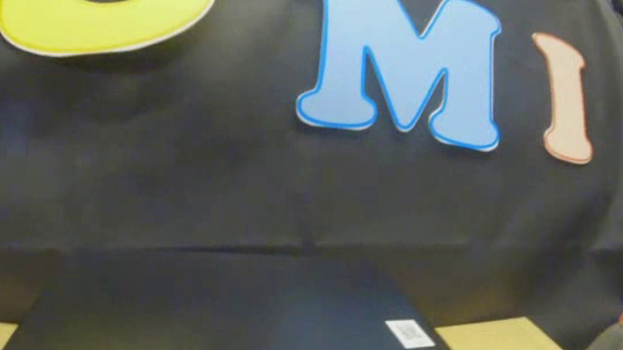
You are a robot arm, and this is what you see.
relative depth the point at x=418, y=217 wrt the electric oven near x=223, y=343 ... 338 millimetres
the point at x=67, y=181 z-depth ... 396 millimetres
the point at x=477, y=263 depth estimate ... 614 millimetres
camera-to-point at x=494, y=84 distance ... 561 millimetres
